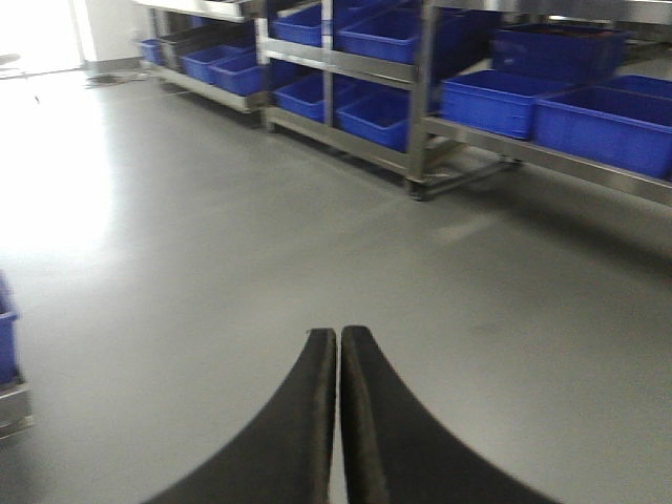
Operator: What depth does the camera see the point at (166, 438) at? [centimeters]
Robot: 123.7 cm
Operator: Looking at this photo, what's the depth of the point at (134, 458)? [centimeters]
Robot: 119.1 cm
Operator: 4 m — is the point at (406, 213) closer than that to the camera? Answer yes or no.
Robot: Yes
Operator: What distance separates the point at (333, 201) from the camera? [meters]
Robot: 2.420 m
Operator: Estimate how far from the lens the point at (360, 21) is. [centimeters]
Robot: 258.2 cm
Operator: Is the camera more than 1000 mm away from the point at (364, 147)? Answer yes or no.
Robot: Yes
